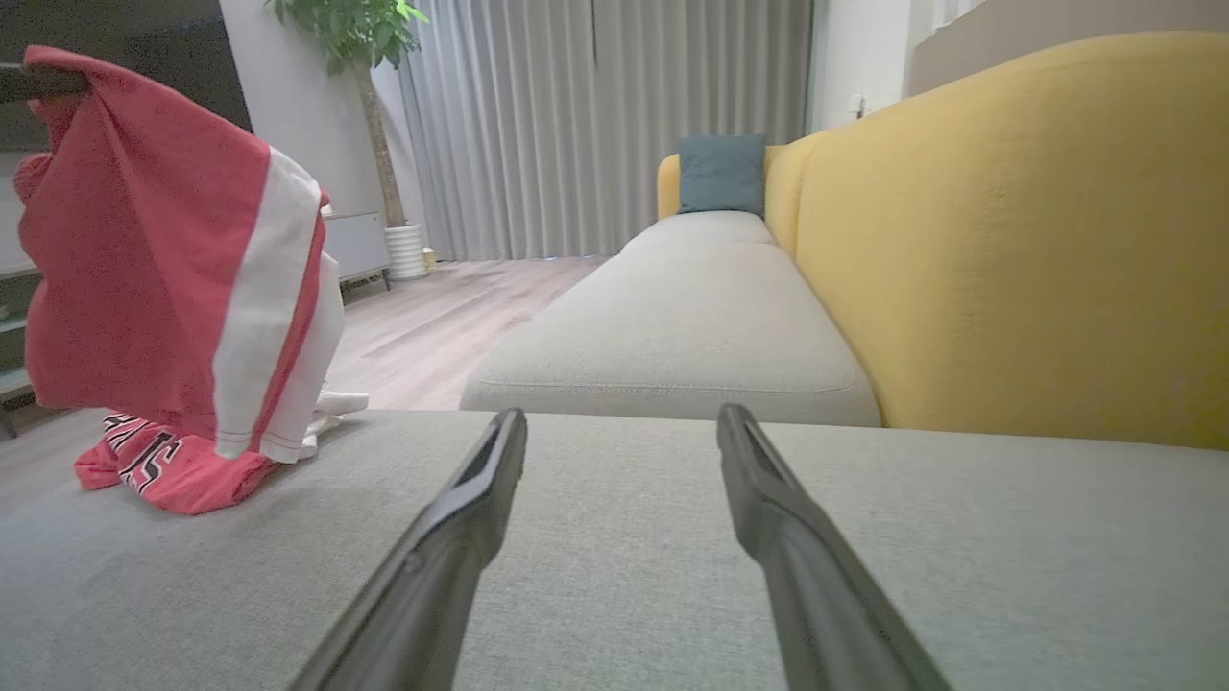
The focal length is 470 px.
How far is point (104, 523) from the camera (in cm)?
33.4
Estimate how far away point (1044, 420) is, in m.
0.448
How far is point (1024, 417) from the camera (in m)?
0.453
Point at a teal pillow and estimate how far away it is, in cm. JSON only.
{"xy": [718, 159], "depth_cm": 254.9}
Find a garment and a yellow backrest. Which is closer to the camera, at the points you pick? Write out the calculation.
Garment: pixel (185, 324), depth ~ 27.1 cm
Yellow backrest: pixel (1013, 214), depth ~ 40.1 cm
Comparison: 27.1 < 40.1
Closer: garment
